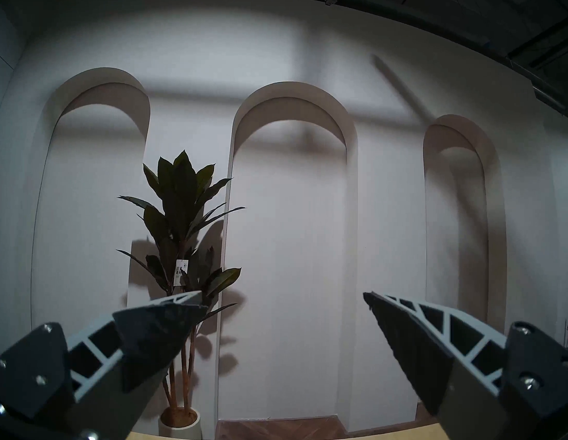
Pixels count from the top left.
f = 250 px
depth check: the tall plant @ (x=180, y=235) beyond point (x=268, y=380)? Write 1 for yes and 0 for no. 0
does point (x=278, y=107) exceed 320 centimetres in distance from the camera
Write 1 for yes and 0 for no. 0
